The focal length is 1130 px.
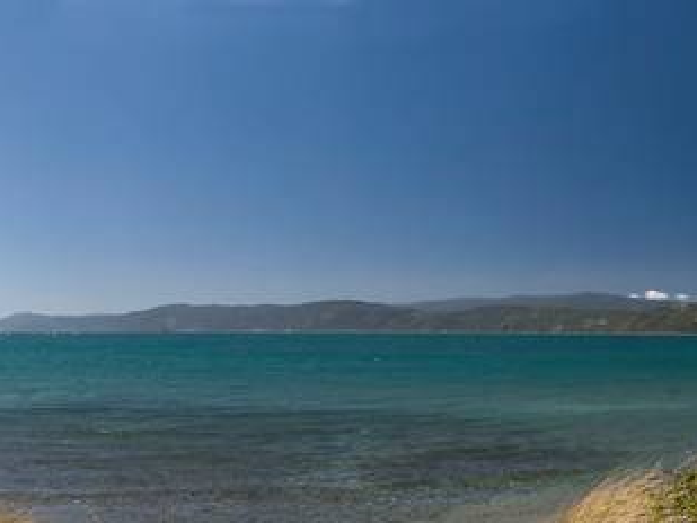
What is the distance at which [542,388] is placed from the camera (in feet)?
215

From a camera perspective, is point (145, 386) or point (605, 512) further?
point (145, 386)

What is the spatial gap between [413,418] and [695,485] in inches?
1287

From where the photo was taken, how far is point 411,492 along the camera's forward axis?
2200 cm

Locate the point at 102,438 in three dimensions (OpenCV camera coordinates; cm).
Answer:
(-728, 530, 3466)

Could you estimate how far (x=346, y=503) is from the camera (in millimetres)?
20753

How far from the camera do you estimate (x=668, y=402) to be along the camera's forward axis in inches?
2035

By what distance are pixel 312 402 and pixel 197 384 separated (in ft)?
71.9

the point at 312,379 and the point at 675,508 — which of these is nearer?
the point at 675,508

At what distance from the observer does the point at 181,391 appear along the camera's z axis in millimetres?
64870

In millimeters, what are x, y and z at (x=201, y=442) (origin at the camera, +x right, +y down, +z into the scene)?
(-4184, 5258, 33203)

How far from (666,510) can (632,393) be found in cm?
5276

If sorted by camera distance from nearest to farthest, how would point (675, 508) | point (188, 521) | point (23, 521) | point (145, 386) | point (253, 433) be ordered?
point (675, 508) < point (23, 521) < point (188, 521) < point (253, 433) < point (145, 386)

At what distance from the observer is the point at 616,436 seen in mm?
34046

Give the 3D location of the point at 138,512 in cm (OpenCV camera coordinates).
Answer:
(-360, 437, 2006)

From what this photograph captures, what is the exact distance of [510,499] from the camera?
2104 centimetres

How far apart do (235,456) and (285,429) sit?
8362mm

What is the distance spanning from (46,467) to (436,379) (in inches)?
2122

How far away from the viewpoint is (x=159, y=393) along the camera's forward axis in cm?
6267

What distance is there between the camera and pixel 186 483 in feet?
78.4

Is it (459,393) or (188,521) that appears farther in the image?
(459,393)

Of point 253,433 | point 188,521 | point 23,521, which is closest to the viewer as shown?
point 23,521

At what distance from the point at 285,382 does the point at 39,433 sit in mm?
40050
